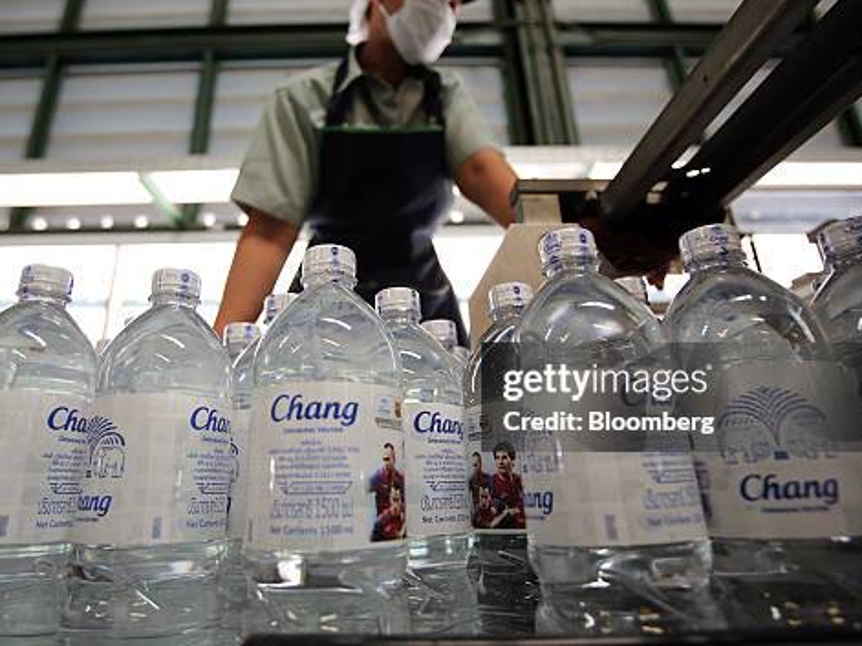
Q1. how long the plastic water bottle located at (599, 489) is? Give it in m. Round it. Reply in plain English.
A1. Measured end to end, the plastic water bottle located at (599, 489) is approximately 0.3 m.

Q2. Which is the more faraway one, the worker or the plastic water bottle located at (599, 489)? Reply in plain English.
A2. Depth comparison of the worker and the plastic water bottle located at (599, 489): the farther is the worker.

